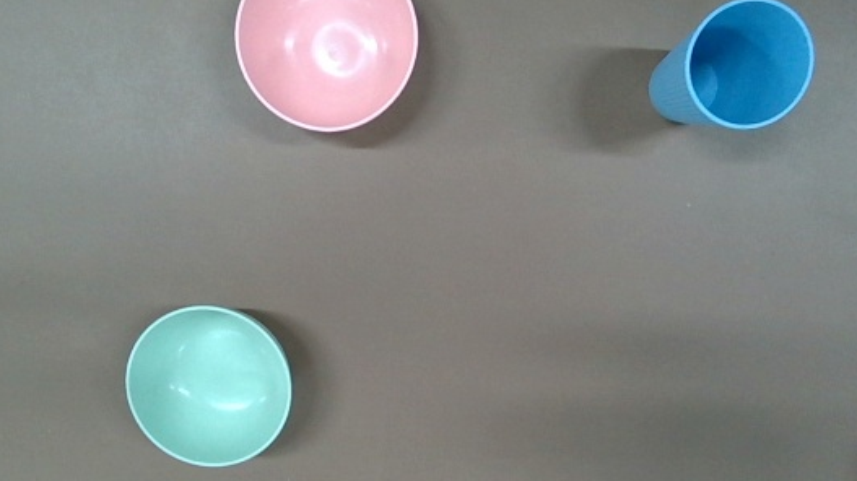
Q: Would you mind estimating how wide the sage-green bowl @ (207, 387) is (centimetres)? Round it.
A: 14
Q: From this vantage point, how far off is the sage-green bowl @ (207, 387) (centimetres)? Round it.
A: 56
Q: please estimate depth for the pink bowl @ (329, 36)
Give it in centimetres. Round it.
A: 50
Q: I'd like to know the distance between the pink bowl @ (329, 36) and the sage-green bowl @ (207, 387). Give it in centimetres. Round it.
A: 32
